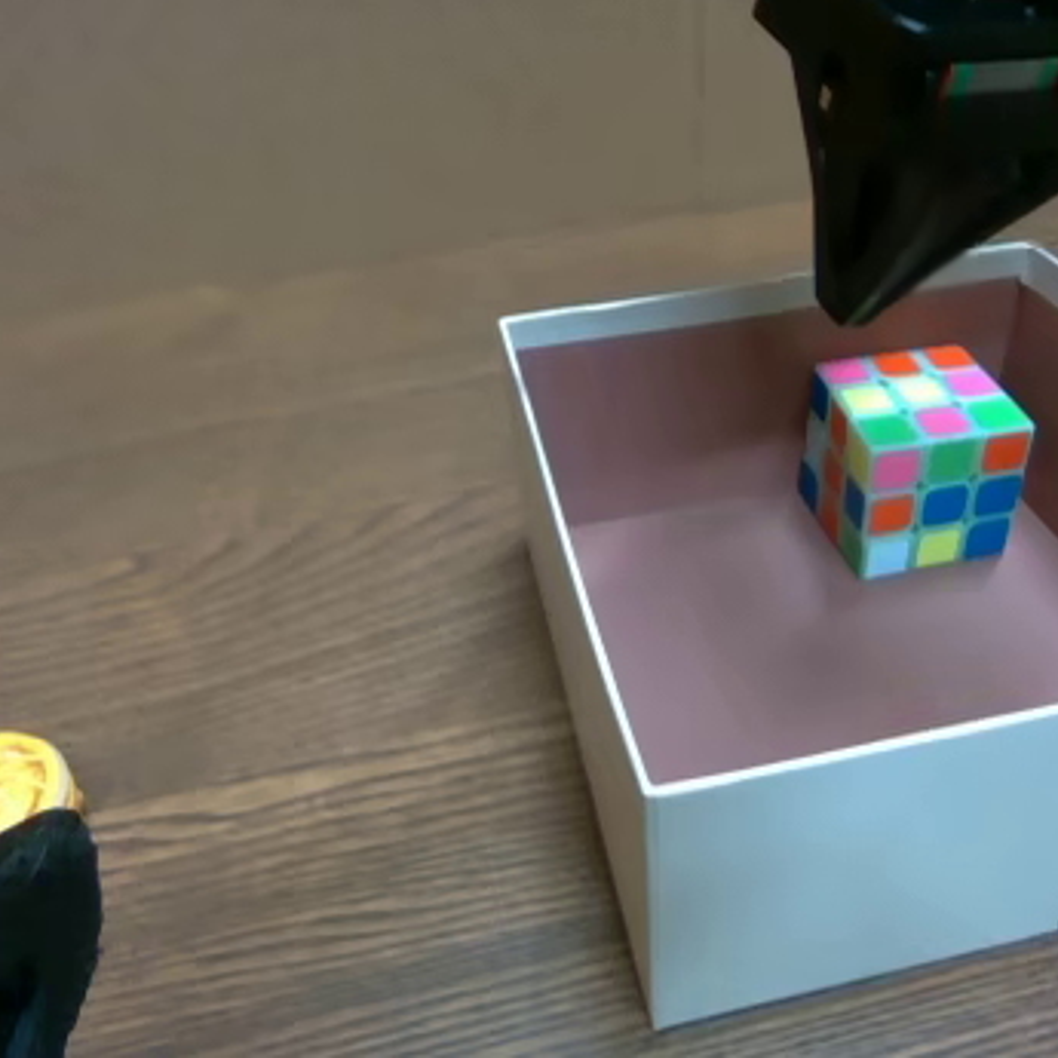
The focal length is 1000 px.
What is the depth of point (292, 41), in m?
0.503
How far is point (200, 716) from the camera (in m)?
0.315
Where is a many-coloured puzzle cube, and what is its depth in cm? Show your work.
Location: (915, 433)
Opposite edges: (802, 477), (1032, 442)
Apparent size = √((1032 - 802)² + (477 - 442)²) = 233 px
True size ≈ 8.0 cm
Distance from the camera = focal length · true size / apparent size = 1000 · 8.0 / 233 = 34.3 cm
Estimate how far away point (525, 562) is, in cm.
36.6
